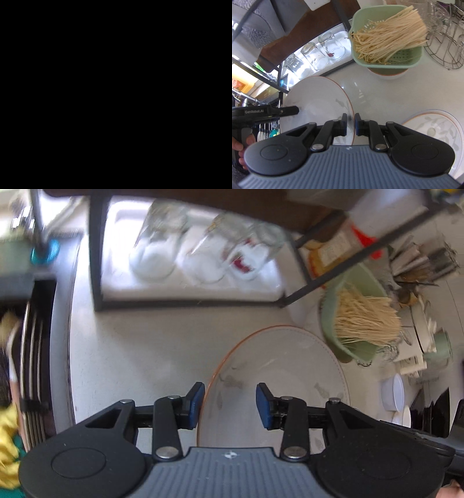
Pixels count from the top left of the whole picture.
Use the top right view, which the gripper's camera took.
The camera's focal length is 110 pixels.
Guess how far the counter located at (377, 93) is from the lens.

25.6 cm or so.

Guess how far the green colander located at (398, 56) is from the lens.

18.2 cm or so.

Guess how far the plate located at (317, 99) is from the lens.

18.5 cm or so.

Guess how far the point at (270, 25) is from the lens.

15.4 cm or so.

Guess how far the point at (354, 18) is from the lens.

19.2 cm or so.

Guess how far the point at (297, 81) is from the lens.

35.8 cm or so.

